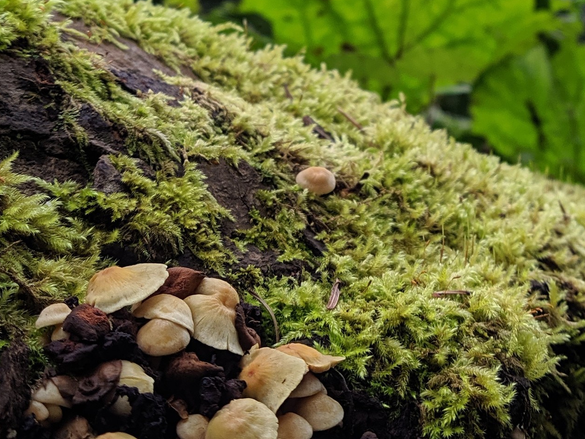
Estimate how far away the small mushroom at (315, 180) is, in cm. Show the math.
Edge pixels: (295, 180), (336, 180)
True size ≈ 1.9 cm
Apparent size = 336 - 295 = 41 px
Focal length ≈ 940 px
Distance = focal length * true size / apparent size = 940 * 1.9 / 41 = 43.6 cm
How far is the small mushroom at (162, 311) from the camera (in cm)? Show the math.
Edge pixels: (131, 306), (193, 326)
True size ≈ 2.3 cm
Apparent size = sqrt((193 - 131)^2 + (326 - 306)^2) = 65 px
Distance = focal length * true size / apparent size = 940 * 2.3 / 65 = 33.3 cm
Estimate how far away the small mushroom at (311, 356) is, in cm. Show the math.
Edge pixels: (278, 346), (336, 364)
True size ≈ 2.3 cm
Apparent size = sqrt((336 - 278)^2 + (364 - 346)^2) = 61 px
Distance = focal length * true size / apparent size = 940 * 2.3 / 61 = 35.4 cm
